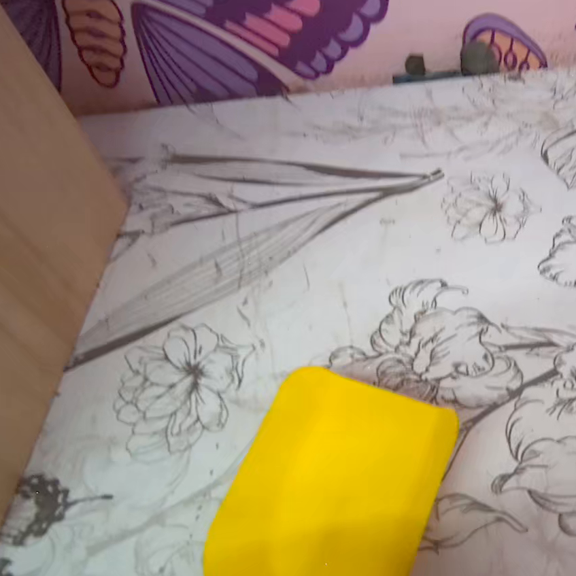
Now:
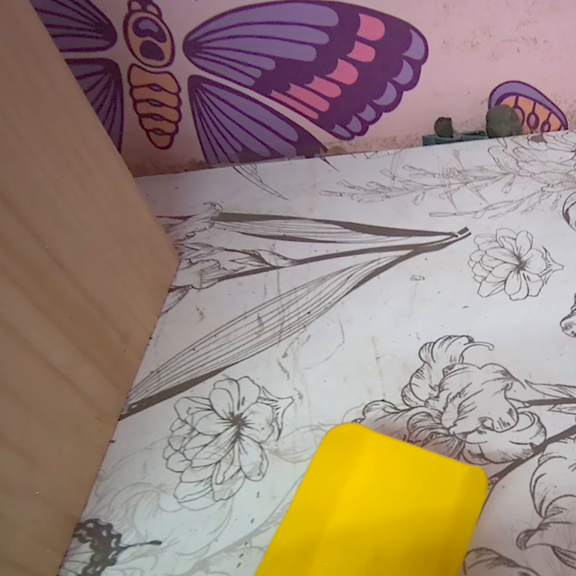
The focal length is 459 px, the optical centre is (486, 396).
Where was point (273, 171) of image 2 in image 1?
[230, 111]
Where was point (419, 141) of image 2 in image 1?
[389, 79]
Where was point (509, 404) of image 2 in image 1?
[484, 348]
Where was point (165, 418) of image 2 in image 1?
[115, 369]
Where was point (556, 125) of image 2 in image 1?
[535, 64]
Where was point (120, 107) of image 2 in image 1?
[55, 37]
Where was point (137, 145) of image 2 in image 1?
[79, 83]
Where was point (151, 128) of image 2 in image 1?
[94, 63]
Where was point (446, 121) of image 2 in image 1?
[417, 59]
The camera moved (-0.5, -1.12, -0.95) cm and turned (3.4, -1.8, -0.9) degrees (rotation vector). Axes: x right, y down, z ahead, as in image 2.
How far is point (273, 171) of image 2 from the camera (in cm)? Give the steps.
Match in image 1: (230, 111)
Lens distortion: small, but non-square pixels can throw off triangulation
Estimated depth: about 35.2 cm
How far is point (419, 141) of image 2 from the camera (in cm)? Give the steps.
Match in image 1: (389, 79)
Lens distortion: small, but non-square pixels can throw off triangulation
Estimated depth: about 40.4 cm
